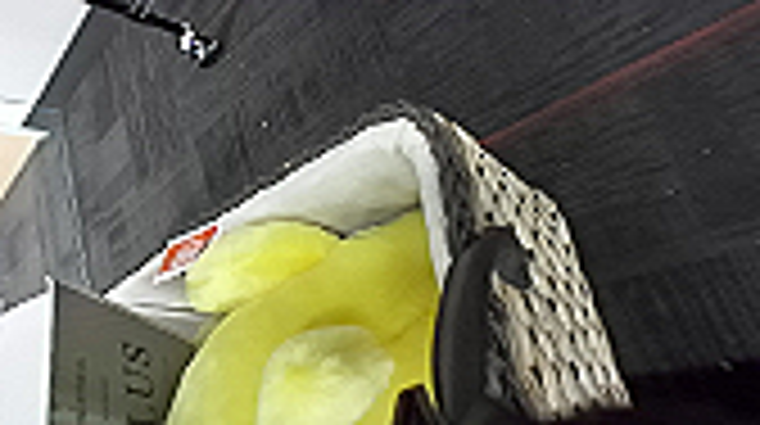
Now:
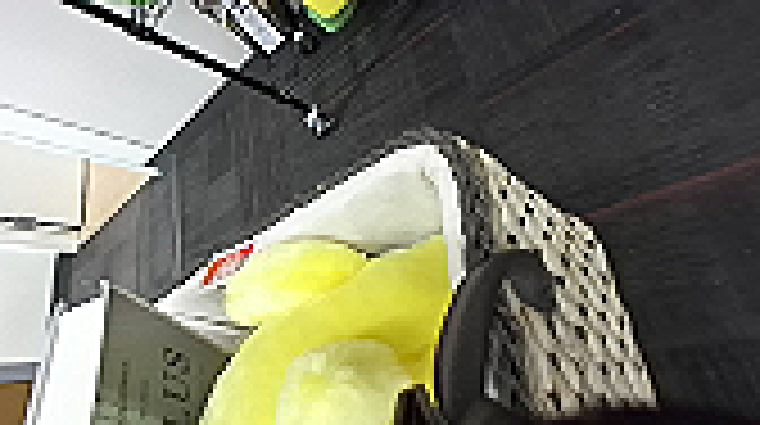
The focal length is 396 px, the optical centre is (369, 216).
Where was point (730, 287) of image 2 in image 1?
[684, 197]
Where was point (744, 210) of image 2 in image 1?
[701, 96]
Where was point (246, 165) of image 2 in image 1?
[133, 112]
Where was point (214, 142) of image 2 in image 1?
[97, 89]
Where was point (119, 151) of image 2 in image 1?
out of view
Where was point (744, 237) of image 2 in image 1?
[701, 131]
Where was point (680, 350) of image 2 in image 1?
[625, 281]
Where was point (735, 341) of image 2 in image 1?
[688, 264]
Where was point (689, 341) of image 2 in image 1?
[636, 269]
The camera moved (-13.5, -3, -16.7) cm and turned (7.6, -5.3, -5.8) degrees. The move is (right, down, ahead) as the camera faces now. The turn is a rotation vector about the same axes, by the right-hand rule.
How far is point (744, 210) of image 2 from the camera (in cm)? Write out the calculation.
Match in image 1: (701, 96)
Lens distortion: small
Without the rotation = (701, 96) rotated by (-7.6, 5.3, 5.8) degrees = (767, 181)
Parallax in y = 181 - 210 = -29 px
Pixels from centre = 181 - 216 = -35 px
Depth = (focal length * move down - pixels from centre * move ahead) / parallax = (396 * (-3) - (-35) * (-16.7)) / (-29) = (-1188 - 584.5) / (-29) = -1772.5 / (-29) = 61.1 cm
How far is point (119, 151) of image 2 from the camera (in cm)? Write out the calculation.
Match in image 1: out of view, so can't triangulate
Estimated depth ≈ 185.4 cm
